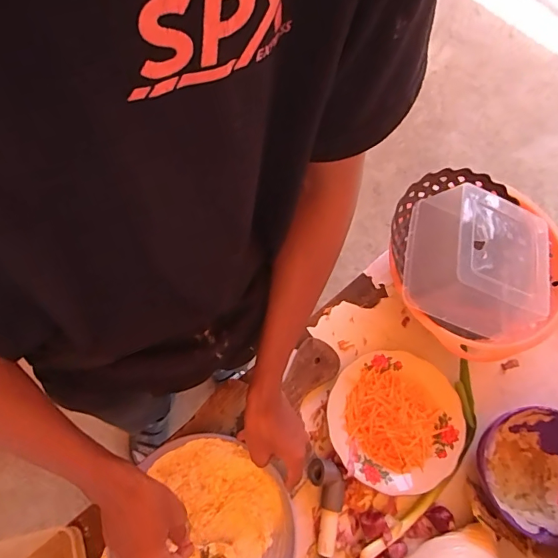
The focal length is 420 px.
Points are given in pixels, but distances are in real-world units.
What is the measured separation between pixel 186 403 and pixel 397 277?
89.0cm

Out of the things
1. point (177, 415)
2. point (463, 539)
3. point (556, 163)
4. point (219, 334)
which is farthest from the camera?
point (556, 163)

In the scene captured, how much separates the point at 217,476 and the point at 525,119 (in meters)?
1.676

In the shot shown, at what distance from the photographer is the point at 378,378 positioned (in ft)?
1.978

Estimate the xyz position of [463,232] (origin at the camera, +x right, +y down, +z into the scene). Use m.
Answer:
(0.218, -0.055, 0.517)

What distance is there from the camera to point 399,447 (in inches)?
22.39

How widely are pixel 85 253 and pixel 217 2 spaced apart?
0.538ft

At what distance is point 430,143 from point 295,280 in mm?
1427

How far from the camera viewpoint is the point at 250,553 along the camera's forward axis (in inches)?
20.49

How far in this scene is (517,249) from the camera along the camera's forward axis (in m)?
0.544

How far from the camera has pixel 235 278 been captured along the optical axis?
0.311m

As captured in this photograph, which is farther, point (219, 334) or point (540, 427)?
point (540, 427)

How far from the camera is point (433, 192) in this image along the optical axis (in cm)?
61.7

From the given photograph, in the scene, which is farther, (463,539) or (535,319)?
(535,319)

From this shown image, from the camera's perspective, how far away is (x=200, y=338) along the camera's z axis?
40.8 centimetres

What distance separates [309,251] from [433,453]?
14.60 inches

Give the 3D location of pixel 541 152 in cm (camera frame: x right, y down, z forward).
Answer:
(98.9, -47.8, 165.7)

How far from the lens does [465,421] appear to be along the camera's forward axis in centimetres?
58.3

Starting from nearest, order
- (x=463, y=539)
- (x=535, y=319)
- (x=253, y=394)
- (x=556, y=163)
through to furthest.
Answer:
(x=253, y=394) < (x=463, y=539) < (x=535, y=319) < (x=556, y=163)

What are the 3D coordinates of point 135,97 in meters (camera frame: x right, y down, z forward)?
(-0.061, -0.076, 0.175)

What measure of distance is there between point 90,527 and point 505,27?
209.0 cm

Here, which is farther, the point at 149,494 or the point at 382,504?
the point at 382,504

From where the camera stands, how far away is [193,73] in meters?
0.179
